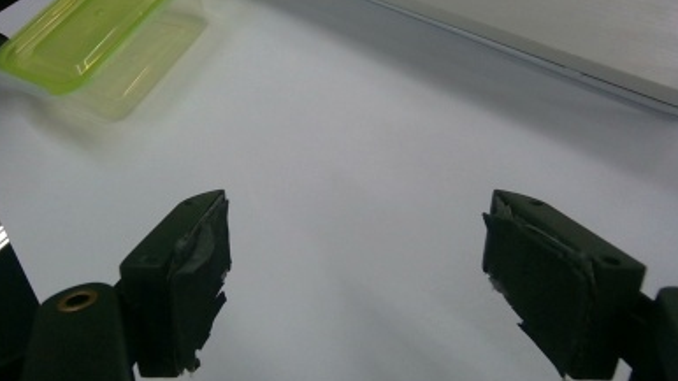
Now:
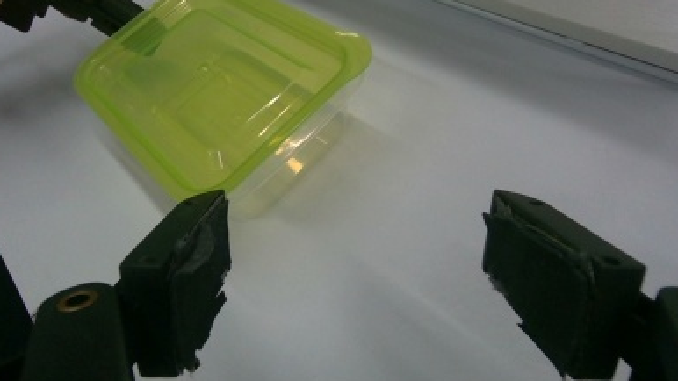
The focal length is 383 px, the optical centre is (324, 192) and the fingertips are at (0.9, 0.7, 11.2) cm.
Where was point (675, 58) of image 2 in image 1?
[667, 91]
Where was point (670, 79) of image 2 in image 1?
[663, 110]
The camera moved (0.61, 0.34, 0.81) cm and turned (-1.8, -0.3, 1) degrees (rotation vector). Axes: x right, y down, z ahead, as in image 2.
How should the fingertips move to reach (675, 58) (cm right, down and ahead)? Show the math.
In image 1: (667, 91)
Lens distortion: small
Without the rotation = (667, 91) rotated by (1.8, 0.3, -1) degrees = (672, 71)
Shift in y = 71 - 58 = 13 px
Pixels from centre = 71 - 192 = -121 px
Depth = (focal length · move down - pixels from centre · move ahead) / shift = (383 · 0.34 - (-121) · 0.81) / 13 = (130.22 - (-98.01)) / 13 = 228.23 / 13 = 17.6 cm
Right of the camera ≈ 16.3 cm
Down from the camera ≈ -6.2 cm
From the fingertips = (right, down, depth) - fingertips = (16.3, -6.2, 17.6) - (0.9, 0.7, 11.2) = (15.4, -6.9, 6.4) cm
Would closing now pinch that exact spot? no
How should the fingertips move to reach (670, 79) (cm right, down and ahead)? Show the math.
In image 1: (663, 110)
Lens distortion: small
Without the rotation = (663, 110) rotated by (1.8, 0.3, -1) degrees = (668, 91)
Shift in y = 91 - 79 = 12 px
Pixels from centre = 91 - 192 = -101 px
Depth = (focal length · move down - pixels from centre · move ahead) / shift = (383 · 0.34 - (-101) · 0.81) / 12 = (130.22 - (-81.81)) / 12 = 212.03 / 12 = 17.7 cm
Right of the camera = (x - centre x) · depth / focal length = (670 - 324) · 17.7 / 383 = 16.0 cm
Down from the camera = (y - centre y) · depth / focal length = (79 - 192) · 17.7 / 383 = -5.2 cm
From the fingertips = (right, down, depth) - fingertips = (16.0, -5.2, 17.7) - (0.9, 0.7, 11.2) = (15.1, -5.9, 6.5) cm
Would closing now pinch that exact spot? no
